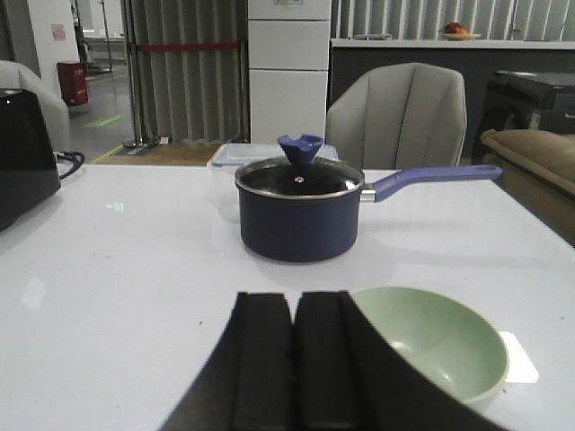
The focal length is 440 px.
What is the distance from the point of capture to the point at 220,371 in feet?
0.267

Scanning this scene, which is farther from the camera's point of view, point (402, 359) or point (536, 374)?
point (536, 374)

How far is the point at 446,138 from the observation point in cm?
139.1

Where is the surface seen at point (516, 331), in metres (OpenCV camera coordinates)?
(0.224, 0.123, 0.433)

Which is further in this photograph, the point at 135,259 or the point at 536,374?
the point at 135,259

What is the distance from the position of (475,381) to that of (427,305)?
0.074 meters

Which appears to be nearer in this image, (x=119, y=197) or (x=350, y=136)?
(x=119, y=197)

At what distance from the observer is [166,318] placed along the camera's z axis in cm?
44.7

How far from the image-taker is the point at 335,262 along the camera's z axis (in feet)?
1.822

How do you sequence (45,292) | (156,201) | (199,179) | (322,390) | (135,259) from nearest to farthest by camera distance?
1. (322,390)
2. (45,292)
3. (135,259)
4. (156,201)
5. (199,179)

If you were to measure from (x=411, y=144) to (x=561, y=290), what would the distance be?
108.0 cm

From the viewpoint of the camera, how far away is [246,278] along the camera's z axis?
519 millimetres

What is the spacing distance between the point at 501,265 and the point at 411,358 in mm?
240

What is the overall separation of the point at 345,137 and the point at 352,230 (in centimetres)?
104.5

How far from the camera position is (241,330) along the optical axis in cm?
9.5

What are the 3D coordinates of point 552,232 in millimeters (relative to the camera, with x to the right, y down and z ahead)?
(387, 39, 646)

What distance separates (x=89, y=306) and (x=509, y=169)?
56.96 inches

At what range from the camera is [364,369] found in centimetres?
8.1

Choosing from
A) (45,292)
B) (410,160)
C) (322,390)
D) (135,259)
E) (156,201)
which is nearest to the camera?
(322,390)

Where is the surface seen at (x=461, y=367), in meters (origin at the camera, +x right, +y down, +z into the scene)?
(0.141, 0.130, 0.357)

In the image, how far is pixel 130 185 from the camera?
0.822 m

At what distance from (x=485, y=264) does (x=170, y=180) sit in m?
0.568

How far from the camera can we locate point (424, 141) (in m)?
1.486
